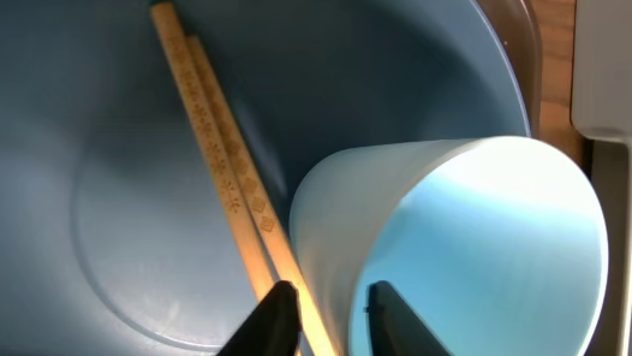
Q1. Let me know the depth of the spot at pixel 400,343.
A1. 2.5 inches, roughly.

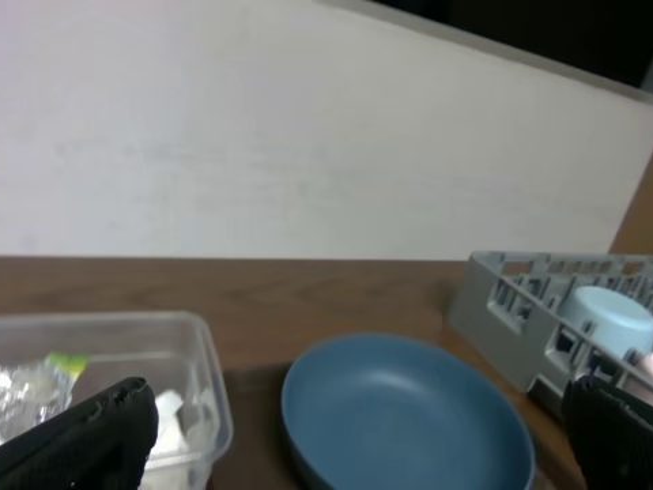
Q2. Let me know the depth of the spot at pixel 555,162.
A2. 31.6 inches, roughly.

